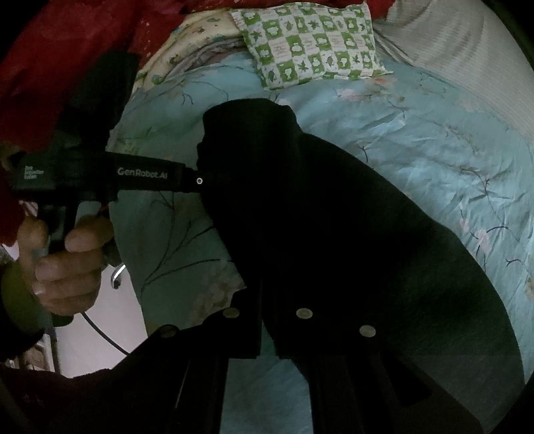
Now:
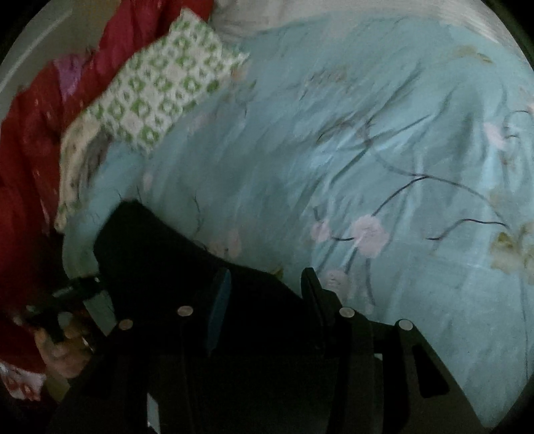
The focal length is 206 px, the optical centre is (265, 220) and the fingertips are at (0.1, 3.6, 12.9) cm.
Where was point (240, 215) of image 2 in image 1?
[412, 184]
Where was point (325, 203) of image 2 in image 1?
[466, 210]
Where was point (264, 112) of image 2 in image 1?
[420, 127]
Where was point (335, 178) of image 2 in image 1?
[470, 200]
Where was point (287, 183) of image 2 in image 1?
[445, 184]
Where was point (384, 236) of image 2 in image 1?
[490, 246]
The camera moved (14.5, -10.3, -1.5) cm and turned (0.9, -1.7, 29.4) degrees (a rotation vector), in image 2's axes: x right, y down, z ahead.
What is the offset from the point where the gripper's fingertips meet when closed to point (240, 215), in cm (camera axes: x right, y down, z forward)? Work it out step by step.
In image 1: (412, 184)
Lens distortion: too large to triangulate
Depth ≈ 18.6 cm
Right of the camera = (x − centre x) × depth / focal length = (240 − 265) × 18.6 / 206 = -2.3 cm
Down from the camera = (y − centre y) × depth / focal length = (215 − 220) × 18.6 / 206 = -0.5 cm
Offset = (right, down, depth) − fingertips = (-2.3, -0.5, 18.6) − (0.1, 3.6, 12.9) = (-2.4, -4.1, 5.7) cm
Between the fingers? no
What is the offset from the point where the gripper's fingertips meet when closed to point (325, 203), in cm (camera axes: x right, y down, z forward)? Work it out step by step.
In image 1: (466, 210)
Lens distortion: too large to triangulate
Depth ≈ 15.2 cm
Right of the camera ≈ 4.6 cm
Down from the camera ≈ -1.3 cm
Offset = (right, down, depth) − fingertips = (4.6, -1.3, 15.2) − (0.1, 3.6, 12.9) = (4.5, -4.9, 2.3) cm
Between the fingers? no
